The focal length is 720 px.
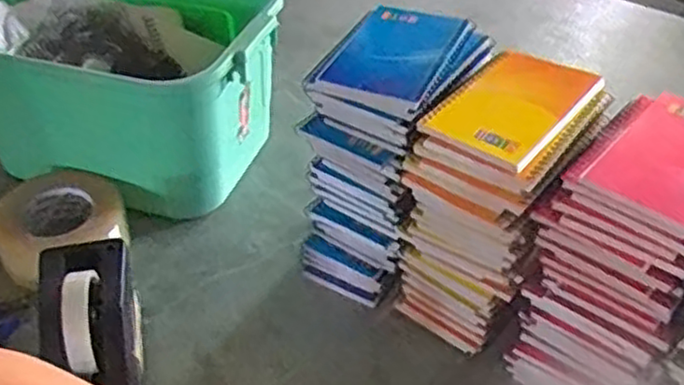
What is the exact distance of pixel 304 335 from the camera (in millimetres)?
672

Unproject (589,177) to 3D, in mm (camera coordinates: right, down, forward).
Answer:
(162, -10, 493)

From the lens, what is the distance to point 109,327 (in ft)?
1.830

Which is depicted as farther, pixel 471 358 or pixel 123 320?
pixel 471 358

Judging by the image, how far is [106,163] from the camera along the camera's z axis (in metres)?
0.785

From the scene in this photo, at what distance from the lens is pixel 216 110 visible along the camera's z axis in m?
0.723

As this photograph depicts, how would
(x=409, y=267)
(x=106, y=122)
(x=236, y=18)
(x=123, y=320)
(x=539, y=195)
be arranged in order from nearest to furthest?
(x=539, y=195) < (x=123, y=320) < (x=409, y=267) < (x=106, y=122) < (x=236, y=18)

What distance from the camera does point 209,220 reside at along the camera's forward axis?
0.789 m

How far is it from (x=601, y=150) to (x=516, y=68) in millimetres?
103

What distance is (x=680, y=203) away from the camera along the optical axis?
473 mm

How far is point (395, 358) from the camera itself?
0.657 metres

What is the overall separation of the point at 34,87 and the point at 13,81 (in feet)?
0.069

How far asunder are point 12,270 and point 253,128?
308mm

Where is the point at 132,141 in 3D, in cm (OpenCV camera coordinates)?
(-22.6, -5.5, 75.8)

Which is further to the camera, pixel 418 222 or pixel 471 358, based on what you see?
pixel 471 358

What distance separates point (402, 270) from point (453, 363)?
3.72 inches

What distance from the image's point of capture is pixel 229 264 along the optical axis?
0.730 meters

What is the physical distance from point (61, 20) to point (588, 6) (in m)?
0.797

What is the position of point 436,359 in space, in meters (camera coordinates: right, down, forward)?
(0.085, 0.151, 0.655)

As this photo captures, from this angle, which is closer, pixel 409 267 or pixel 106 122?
pixel 409 267

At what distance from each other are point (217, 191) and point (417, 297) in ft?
0.890

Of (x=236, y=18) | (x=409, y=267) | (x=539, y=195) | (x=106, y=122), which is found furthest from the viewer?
(x=236, y=18)

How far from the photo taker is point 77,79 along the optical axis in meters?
0.699
